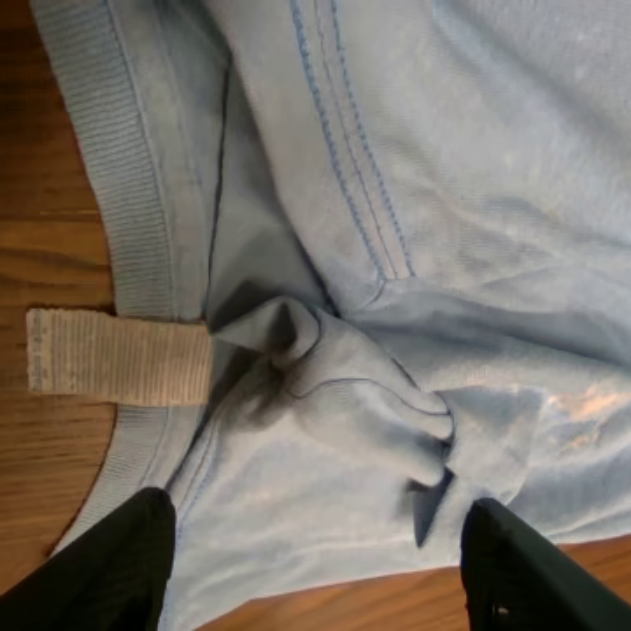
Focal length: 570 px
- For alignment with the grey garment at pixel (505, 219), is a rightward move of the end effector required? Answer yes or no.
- yes
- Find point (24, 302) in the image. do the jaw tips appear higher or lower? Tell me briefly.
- The jaw tips are lower in the image.
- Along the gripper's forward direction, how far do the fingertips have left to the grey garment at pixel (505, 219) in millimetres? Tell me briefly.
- 91 millimeters more.
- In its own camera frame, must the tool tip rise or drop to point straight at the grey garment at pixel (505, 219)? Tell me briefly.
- Up, in the image.
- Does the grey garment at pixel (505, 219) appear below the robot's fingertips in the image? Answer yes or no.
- No.
